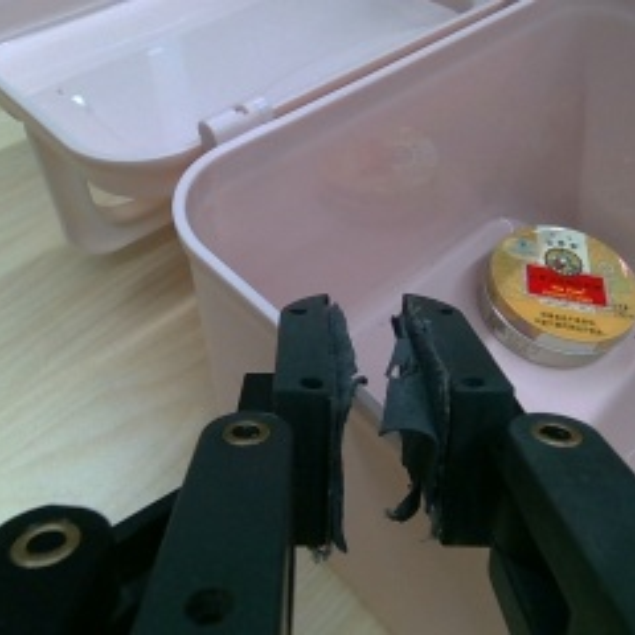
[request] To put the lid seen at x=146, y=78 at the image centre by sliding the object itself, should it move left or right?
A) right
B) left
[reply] A)
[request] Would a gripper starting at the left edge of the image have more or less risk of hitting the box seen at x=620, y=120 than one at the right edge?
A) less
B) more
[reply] A)
